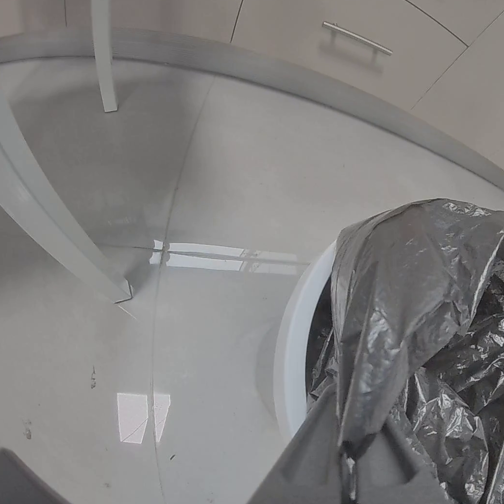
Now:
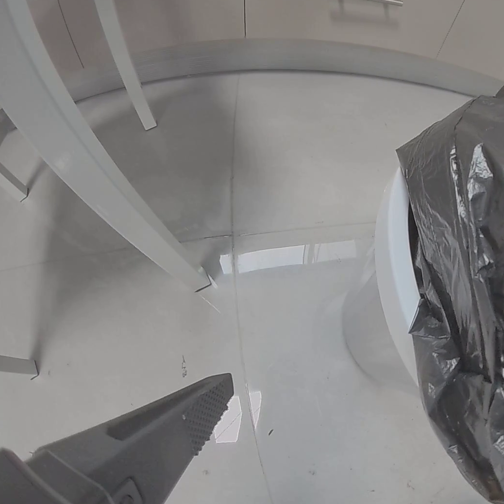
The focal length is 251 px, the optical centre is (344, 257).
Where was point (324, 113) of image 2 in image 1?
[286, 140]
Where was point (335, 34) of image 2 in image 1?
[318, 65]
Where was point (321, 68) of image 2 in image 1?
[297, 92]
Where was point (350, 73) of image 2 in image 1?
[325, 104]
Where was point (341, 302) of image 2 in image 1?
[259, 339]
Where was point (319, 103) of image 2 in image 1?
[285, 128]
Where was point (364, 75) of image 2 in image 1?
[337, 109]
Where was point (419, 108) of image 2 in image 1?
[381, 155]
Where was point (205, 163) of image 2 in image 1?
[154, 165]
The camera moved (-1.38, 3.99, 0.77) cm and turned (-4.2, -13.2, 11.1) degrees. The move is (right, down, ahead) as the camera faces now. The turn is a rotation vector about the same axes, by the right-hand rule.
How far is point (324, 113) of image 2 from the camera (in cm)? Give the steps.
Match in image 1: (286, 140)
Lens distortion: too large to triangulate
Depth ≈ 49.7 cm
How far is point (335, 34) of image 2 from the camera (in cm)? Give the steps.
Match in image 1: (318, 65)
Lens distortion: too large to triangulate
Depth ≈ 42.9 cm
